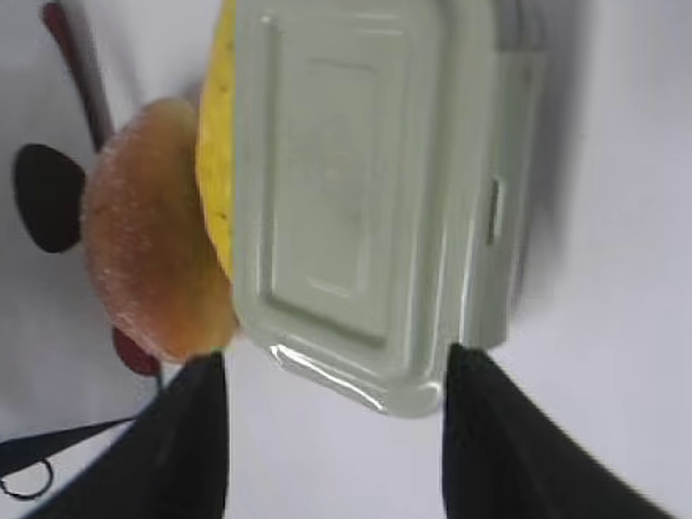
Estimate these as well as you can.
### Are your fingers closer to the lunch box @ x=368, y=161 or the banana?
the lunch box

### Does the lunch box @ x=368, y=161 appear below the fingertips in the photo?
no

